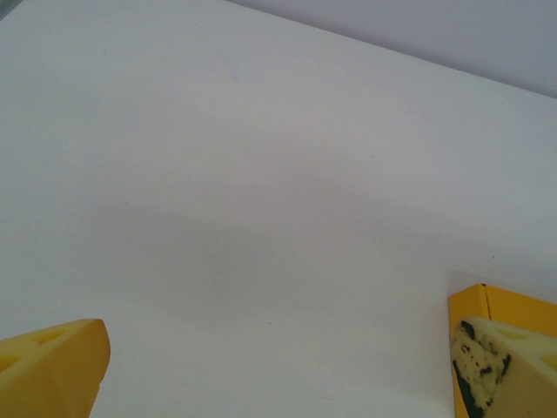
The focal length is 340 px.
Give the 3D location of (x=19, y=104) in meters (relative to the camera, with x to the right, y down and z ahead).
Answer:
(-0.239, -0.097, 0.315)

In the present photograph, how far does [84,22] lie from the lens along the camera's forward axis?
1.270 ft

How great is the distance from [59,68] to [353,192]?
326 millimetres

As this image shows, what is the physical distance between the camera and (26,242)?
25.6cm

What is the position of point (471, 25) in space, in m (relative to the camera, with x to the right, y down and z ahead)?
(0.261, -0.244, 0.450)

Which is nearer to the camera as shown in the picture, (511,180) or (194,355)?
(194,355)

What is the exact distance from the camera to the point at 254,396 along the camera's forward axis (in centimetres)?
23.7

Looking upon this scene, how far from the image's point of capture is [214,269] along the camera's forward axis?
0.276m

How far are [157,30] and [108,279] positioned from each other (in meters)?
0.305

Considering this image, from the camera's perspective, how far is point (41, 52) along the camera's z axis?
352 mm

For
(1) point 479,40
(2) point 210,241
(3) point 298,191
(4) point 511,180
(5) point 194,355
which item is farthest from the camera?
(1) point 479,40

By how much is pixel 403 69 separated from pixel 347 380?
404 mm

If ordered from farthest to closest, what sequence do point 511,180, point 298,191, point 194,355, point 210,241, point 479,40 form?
point 479,40
point 511,180
point 298,191
point 210,241
point 194,355

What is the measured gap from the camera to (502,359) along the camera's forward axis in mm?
73

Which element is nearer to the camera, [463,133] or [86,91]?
[86,91]

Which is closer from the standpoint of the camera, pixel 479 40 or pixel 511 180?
pixel 511 180

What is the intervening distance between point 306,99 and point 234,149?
0.118m

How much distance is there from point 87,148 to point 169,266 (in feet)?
0.451

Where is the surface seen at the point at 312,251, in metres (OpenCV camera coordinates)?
(0.033, 0.037, 0.302)

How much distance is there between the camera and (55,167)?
11.48 inches

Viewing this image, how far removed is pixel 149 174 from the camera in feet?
1.006

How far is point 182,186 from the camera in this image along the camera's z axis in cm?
30.7

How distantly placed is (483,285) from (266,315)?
17.7 centimetres
